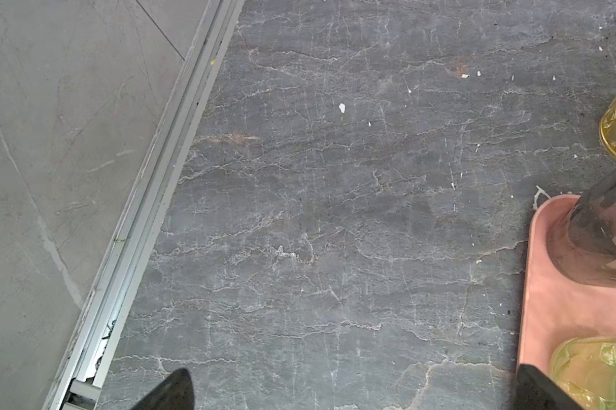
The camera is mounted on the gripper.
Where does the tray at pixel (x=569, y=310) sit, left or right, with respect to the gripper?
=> right
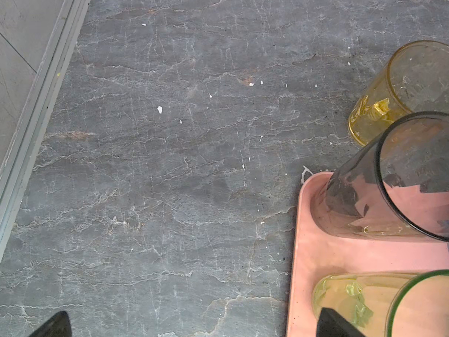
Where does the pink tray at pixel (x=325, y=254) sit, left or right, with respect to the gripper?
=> right
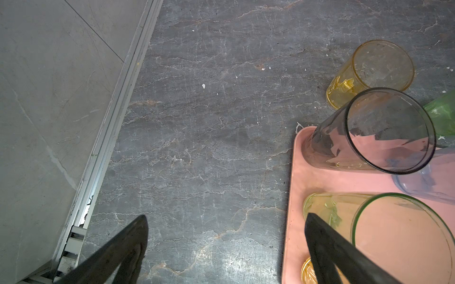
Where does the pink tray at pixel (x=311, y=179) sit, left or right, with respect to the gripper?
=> right
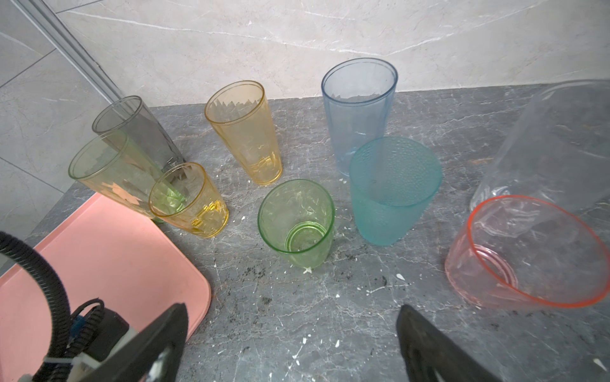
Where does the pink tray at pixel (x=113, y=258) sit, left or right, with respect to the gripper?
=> left
